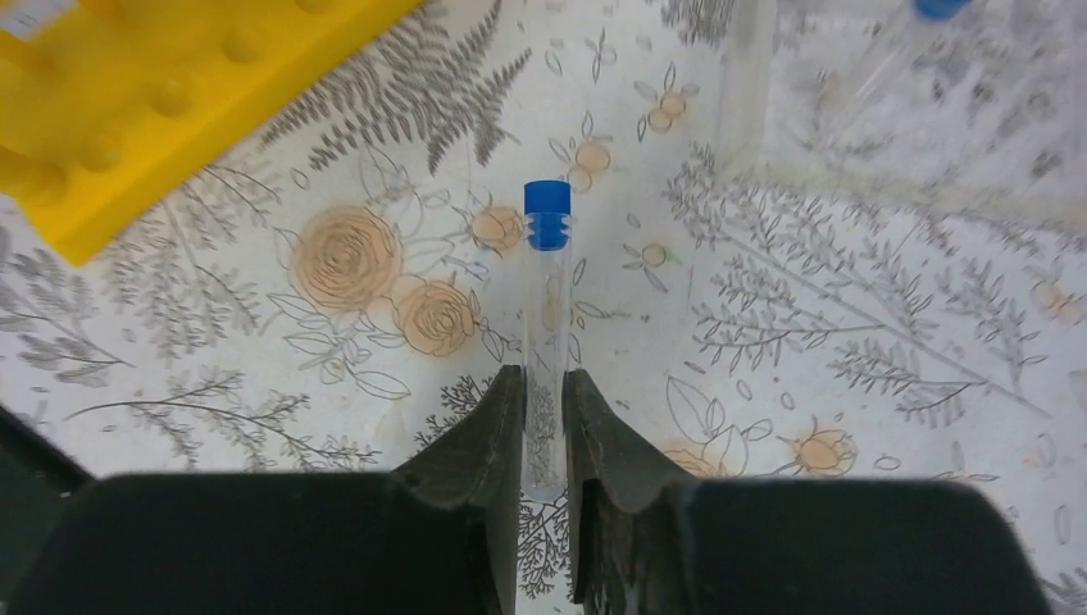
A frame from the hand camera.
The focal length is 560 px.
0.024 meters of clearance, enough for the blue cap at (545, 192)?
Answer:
Yes.
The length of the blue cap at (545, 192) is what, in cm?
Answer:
2 centimeters.
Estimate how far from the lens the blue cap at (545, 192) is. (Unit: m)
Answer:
0.15 meters.
